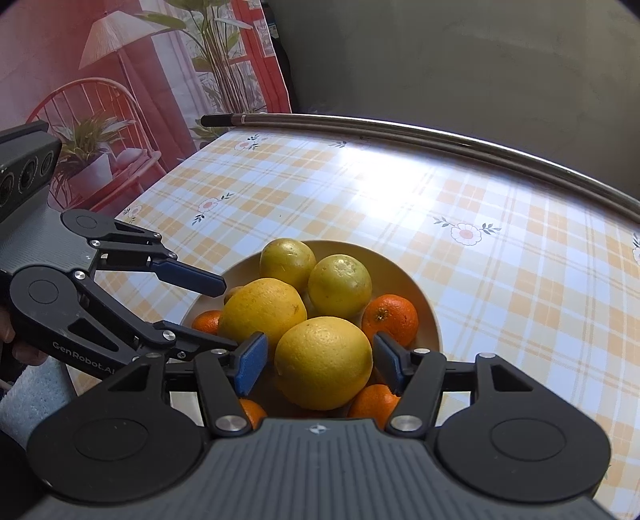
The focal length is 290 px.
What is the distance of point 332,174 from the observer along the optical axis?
371mm

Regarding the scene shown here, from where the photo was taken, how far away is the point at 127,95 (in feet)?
1.986

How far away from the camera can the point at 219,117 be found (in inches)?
23.70

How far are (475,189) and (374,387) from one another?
0.870 ft

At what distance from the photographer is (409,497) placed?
34 millimetres

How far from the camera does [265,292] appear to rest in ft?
0.632

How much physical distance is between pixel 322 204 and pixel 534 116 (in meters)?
1.218

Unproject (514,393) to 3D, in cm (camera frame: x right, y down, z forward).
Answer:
(4.9, 3.2, 5.7)

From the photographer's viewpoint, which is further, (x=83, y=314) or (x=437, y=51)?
(x=437, y=51)

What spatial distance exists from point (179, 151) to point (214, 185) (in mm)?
541

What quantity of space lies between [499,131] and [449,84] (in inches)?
12.24

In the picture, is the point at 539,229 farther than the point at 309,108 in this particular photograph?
No

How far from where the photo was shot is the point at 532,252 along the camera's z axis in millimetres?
229

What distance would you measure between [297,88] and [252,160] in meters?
1.427

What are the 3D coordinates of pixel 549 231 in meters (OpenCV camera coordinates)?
(0.238, -0.033, 0.238)

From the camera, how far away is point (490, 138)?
113.0 centimetres

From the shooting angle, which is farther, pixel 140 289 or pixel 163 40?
pixel 163 40

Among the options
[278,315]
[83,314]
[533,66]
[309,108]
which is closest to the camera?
[83,314]

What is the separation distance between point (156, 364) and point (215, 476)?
5.5 cm

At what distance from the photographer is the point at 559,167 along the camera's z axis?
0.265 meters

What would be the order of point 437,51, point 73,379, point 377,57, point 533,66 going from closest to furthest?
point 73,379, point 533,66, point 437,51, point 377,57

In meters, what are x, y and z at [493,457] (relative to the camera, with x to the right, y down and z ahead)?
(0.032, 0.035, 0.038)

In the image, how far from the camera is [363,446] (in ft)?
0.156
